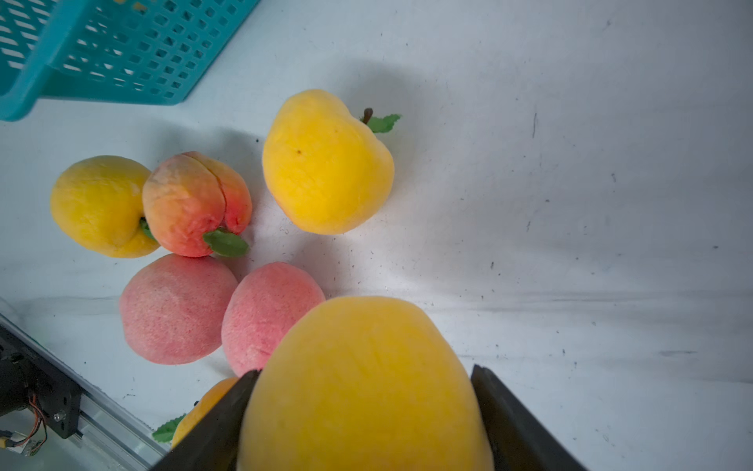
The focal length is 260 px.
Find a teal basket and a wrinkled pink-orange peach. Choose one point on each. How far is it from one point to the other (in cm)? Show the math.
Teal basket: pixel (124, 51), depth ≈ 16.8 cm
Wrinkled pink-orange peach: pixel (197, 197), depth ≈ 17.5 cm
Difference across the image ≈ 9.6 cm
Depth difference = 17.5 − 16.8 = 0.7 cm
Distance = √(difference across the image² + depth difference²) = √(9.6² + 0.7²) = 9.6 cm
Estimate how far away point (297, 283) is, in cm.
17.5
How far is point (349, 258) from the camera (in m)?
0.20
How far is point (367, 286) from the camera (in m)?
0.20
